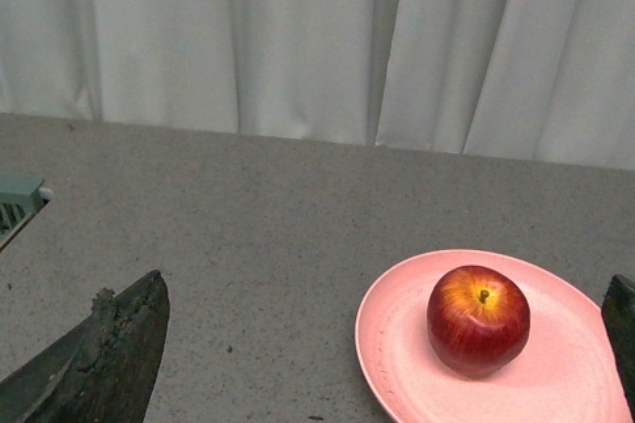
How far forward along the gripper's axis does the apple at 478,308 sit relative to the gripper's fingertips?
0.219 m
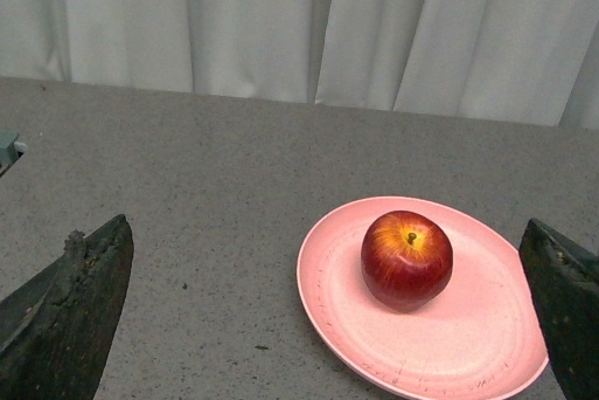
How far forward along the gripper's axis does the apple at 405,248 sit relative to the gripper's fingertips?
0.218 m
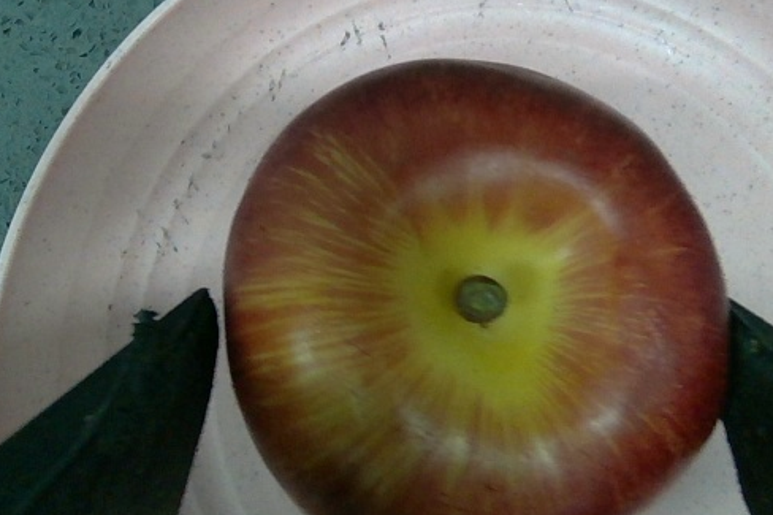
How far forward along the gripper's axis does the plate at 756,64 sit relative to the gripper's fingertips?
0.072 m
